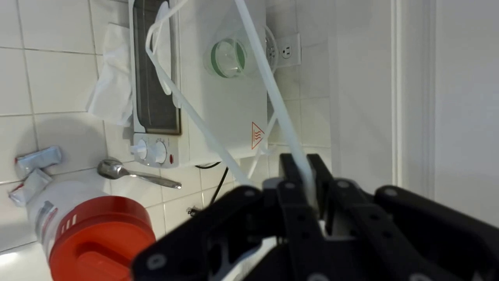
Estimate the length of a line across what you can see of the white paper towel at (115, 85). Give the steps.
Real size ≈ 19.6 cm
Opposite edges: (107, 121), (129, 29)
Apparent size = √((129 - 107)² + (121 - 29)²) = 95 px
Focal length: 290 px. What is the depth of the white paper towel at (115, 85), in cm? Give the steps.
Depth = focal length · real size / apparent size = 290 · 19.6 / 95 = 59.8 cm
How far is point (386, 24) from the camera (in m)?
0.226
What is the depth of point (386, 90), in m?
0.232
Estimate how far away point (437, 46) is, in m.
0.205
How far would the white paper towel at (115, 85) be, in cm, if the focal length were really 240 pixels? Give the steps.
Depth = focal length · real size / apparent size = 240 · 19.6 / 95 = 49.5 cm
